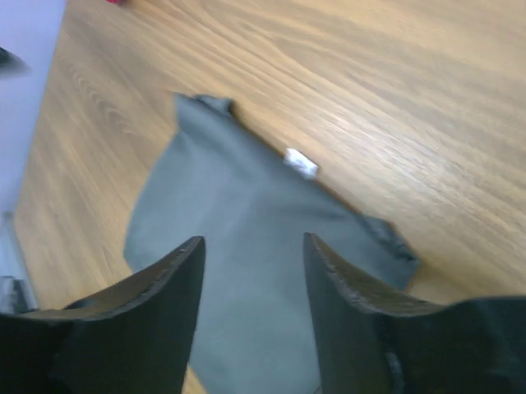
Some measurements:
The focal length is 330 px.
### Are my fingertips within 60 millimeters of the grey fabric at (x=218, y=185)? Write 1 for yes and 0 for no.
0

